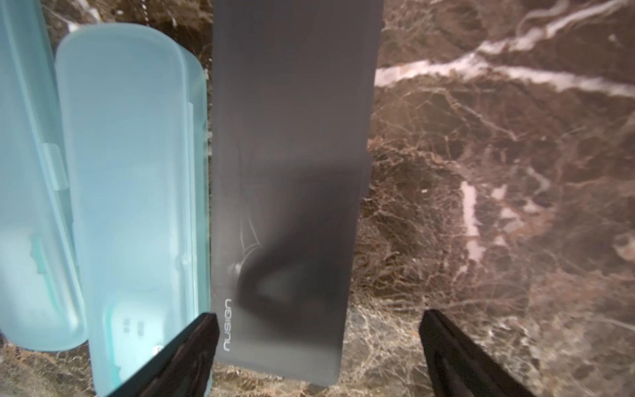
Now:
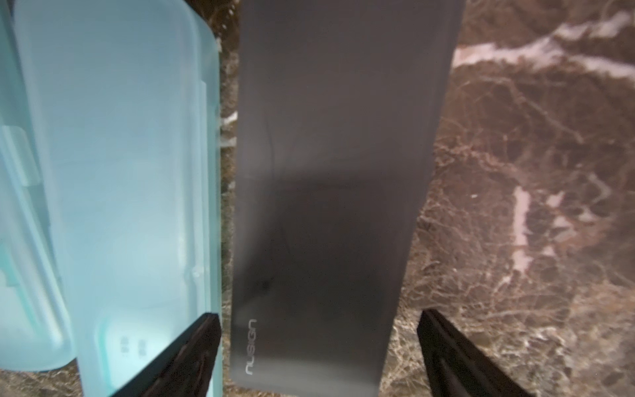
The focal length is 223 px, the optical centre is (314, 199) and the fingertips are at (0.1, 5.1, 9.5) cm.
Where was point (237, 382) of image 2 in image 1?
[221, 364]
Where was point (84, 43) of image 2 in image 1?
[105, 78]
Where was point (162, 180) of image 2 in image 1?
[159, 182]
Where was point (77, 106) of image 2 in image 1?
[98, 125]
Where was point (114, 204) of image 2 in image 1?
[121, 203]
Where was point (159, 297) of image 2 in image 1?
[155, 282]
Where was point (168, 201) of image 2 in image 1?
[163, 200]
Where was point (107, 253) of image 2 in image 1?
[115, 244]
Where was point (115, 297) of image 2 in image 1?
[121, 283]
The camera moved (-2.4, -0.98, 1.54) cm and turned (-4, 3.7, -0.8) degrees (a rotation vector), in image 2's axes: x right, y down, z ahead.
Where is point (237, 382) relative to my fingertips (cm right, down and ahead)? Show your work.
In image 1: (221, 364)
Lens distortion: small
With the camera's turn undone = (221, 364) rotated by (4, -3.7, 0.8) degrees = (206, 344)
Parallax in y = 344 - 382 = -38 px
Pixels from centre = 344 - 199 = 145 px
Depth = (focal length * move down - pixels from centre * move ahead) / parallax = (223 * (-0.98) - 145 * 1.54) / (-38) = (-218.54 - 223.3) / (-38) = -441.84 / (-38) = 11.6 cm
Right of the camera ≈ -4.0 cm
Down from the camera ≈ 8.9 cm
Offset = (right, down, depth) - fingertips = (-4.0, 8.9, 11.6) - (0.1, 5.1, 9.5) = (-4.1, 3.8, 2.1) cm
Would closing now pinch that exact spot? no
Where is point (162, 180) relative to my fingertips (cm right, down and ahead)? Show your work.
In image 1: (159, 182)
Lens distortion: small
With the camera's turn undone = (159, 182) rotated by (4, -3.7, 0.8) degrees = (136, 163)
Parallax in x = 136 - 162 = -26 px
Pixels from centre = 136 - 314 = -178 px
Depth = (focal length * move right - pixels from centre * move ahead) / parallax = (223 * (-2.4) - (-178) * 1.54) / (-26) = (-535.2 - (-274.12)) / (-26) = -261.08 / (-26) = 10.0 cm
Right of the camera = (x - centre x) * depth / focal length = (162 - 314) * 10.0 / 223 = -6.8 cm
Down from the camera = (y - centre y) * depth / focal length = (180 - 199) * 10.0 / 223 = -0.9 cm
Offset = (right, down, depth) - fingertips = (-6.8, -0.9, 10.0) - (0.1, 5.1, 9.5) = (-6.9, -6.0, 0.5) cm
Would closing now pinch that exact spot? no
